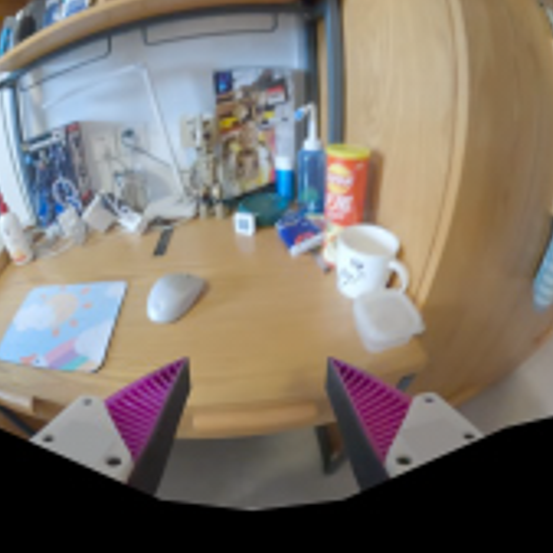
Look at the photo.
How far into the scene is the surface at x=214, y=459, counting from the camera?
94 cm.

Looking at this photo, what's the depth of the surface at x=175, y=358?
36 cm.

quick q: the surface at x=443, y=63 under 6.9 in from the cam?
No.

